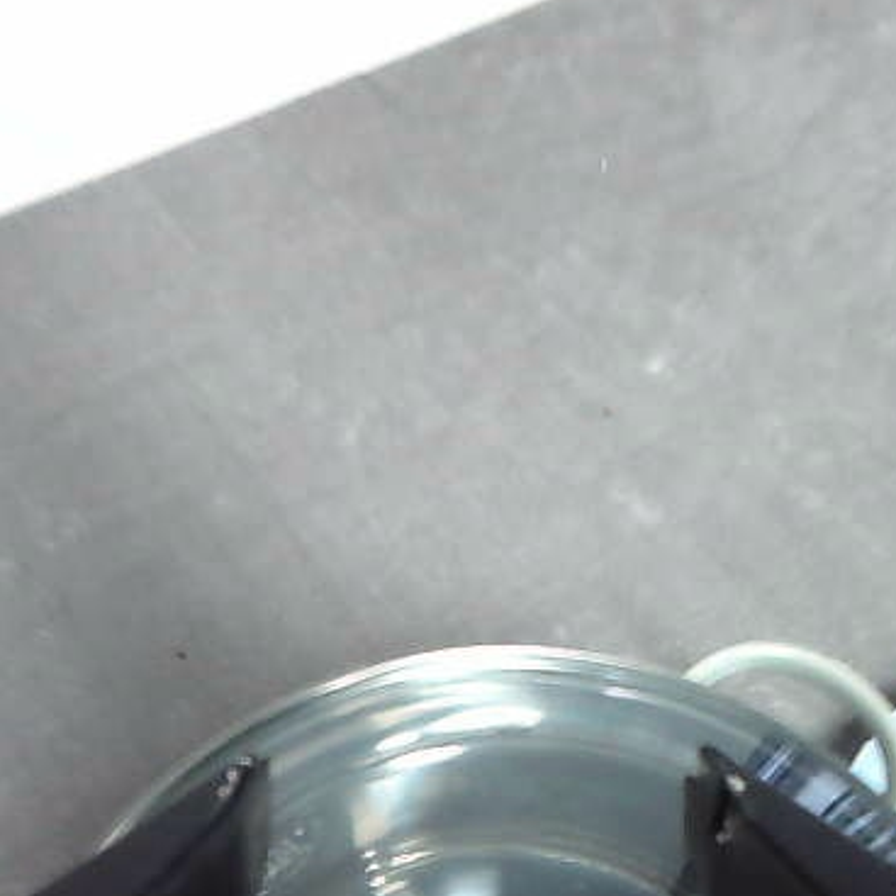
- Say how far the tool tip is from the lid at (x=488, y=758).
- 6.5 in
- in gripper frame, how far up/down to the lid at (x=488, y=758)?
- 3.2 in down
